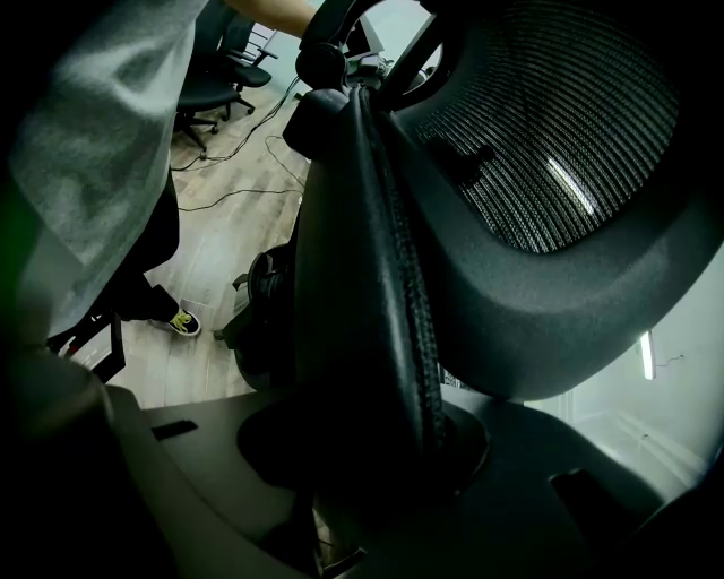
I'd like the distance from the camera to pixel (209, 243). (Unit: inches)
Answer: 30.3 in
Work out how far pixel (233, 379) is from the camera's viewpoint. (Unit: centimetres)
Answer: 67.9 cm
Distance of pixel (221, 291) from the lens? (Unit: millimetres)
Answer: 771 mm
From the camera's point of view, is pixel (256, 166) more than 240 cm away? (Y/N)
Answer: N
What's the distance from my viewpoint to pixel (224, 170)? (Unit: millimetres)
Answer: 880 mm
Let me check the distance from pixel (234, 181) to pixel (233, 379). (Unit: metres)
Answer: 1.288 m
